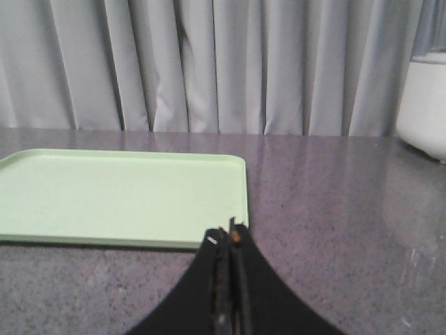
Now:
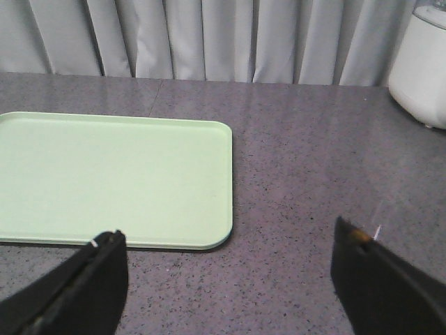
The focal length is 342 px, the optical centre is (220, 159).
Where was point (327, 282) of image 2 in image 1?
[355, 279]
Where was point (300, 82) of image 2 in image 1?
[310, 134]
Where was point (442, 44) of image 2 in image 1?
[443, 80]
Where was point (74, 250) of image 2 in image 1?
[81, 250]
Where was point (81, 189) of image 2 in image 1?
[94, 204]
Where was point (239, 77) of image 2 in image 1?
[251, 129]
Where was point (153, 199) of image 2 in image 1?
[166, 212]
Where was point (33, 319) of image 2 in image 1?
on the gripper
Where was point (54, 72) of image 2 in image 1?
[78, 128]
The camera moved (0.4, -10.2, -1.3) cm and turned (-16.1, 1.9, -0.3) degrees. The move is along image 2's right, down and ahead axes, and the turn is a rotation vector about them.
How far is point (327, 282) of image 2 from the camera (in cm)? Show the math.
Match in image 1: (355, 279)
Lens distortion: small
Corrected for the turn = (355, 279) rotated by (16.1, -1.9, 0.3) degrees = (335, 178)
Shift in y = 178 - 282 = -104 px
Pixels from centre = 178 - 159 = 19 px
Depth = (focal length * move down - pixels from centre * move ahead) / shift = (342 * (-10.2) - 19 * (-1.3)) / (-104) = (-3488.4 - (-24.7)) / (-104) = -3463.7 / (-104) = 33.3 cm
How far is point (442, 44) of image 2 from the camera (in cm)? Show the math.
Match in image 1: (443, 80)
Lens distortion: small
Corrected for the turn = (443, 80) rotated by (16.1, -1.9, 0.3) degrees = (452, -27)
Shift in y = -27 - 44 = -71 px
Pixels from centre = -27 - 159 = -186 px
Depth = (focal length * move down - pixels from centre * move ahead) / shift = (342 * (-10.2) - (-186) * (-1.3)) / (-71) = (-3488.4 - 241.8) / (-71) = -3730.2 / (-71) = 52.5 cm
